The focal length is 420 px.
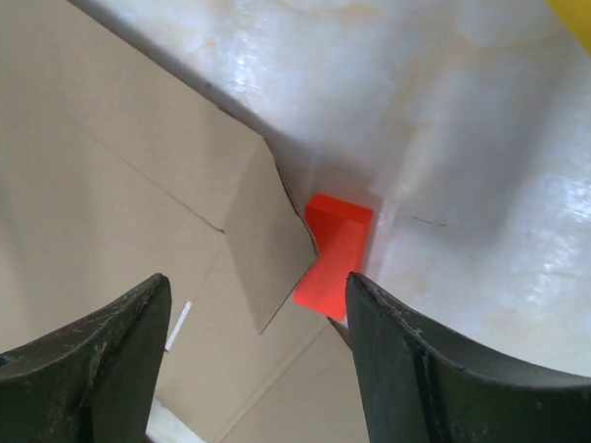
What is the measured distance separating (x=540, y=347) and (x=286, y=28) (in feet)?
0.50

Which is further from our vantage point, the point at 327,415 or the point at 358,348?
the point at 327,415

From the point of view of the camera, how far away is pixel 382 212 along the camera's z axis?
16.8cm

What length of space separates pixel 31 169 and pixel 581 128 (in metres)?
0.29

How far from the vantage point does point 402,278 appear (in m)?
0.18

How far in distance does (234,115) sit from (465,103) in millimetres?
90

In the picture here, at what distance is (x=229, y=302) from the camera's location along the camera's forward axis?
0.23 m

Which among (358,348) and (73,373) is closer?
(73,373)

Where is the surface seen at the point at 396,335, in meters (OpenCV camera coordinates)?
(0.022, 0.025, 0.095)

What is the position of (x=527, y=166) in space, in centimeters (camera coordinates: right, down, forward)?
(7.4, -1.8, 13.9)

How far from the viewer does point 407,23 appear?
0.14 metres

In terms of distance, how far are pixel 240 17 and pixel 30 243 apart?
0.807 ft

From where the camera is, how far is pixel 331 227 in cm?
16.7

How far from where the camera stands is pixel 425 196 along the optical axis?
0.16 metres

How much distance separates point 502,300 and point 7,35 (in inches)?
10.75

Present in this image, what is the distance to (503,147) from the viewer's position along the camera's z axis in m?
0.14

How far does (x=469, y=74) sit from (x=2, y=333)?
0.47 meters

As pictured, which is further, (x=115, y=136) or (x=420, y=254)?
(x=115, y=136)

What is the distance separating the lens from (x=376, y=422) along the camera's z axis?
0.11 meters

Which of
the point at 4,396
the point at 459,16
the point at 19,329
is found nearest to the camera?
the point at 4,396

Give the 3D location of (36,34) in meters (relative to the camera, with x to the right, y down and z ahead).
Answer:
(-0.133, -0.096, 0.208)

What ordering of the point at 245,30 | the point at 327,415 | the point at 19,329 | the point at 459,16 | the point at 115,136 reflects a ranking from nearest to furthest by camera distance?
1. the point at 459,16
2. the point at 245,30
3. the point at 115,136
4. the point at 327,415
5. the point at 19,329

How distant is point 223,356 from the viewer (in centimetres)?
25.5
